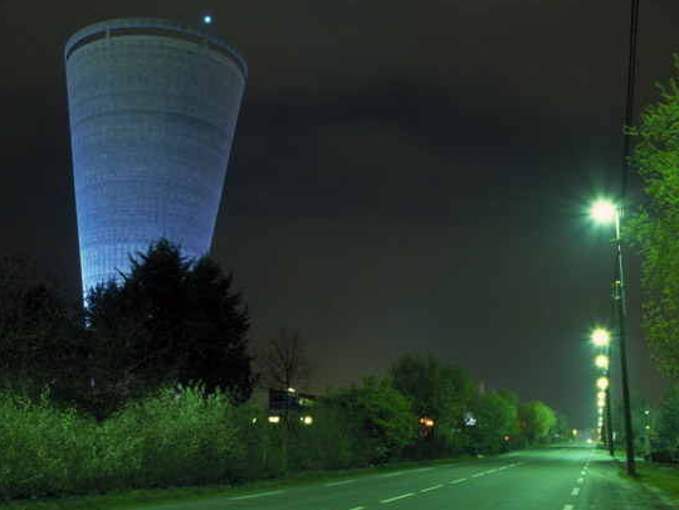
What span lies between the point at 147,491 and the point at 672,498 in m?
13.5

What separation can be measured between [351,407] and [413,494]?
57.8ft

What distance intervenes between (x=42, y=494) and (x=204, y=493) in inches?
189

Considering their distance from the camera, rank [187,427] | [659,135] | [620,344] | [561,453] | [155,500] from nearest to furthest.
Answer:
[659,135] → [155,500] → [187,427] → [620,344] → [561,453]

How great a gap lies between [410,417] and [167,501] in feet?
77.8

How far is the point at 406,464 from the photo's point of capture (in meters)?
38.7

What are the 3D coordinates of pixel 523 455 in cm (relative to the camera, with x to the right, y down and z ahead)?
(1650, 1798, 6287)

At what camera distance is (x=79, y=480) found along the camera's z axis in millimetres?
15451

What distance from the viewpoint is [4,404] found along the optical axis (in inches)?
562

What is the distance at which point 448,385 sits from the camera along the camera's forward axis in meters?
54.1

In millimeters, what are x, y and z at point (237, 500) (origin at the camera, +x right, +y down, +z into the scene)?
(-2436, 5797, 16111)

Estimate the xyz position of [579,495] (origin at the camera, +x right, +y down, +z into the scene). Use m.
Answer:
(6.08, 6.11, 17.89)

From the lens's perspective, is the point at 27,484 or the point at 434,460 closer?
the point at 27,484

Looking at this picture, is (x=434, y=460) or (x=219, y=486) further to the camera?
(x=434, y=460)

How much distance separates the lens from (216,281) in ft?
142

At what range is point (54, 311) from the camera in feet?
88.2

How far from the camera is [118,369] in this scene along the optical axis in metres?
21.1

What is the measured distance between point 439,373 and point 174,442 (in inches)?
1509

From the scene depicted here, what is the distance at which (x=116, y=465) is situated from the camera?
16537 mm

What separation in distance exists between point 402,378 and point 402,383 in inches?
15.6

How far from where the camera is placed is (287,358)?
39.7 metres

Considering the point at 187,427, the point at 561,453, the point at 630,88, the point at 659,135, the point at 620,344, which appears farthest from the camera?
the point at 561,453

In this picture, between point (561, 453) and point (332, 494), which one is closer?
point (332, 494)
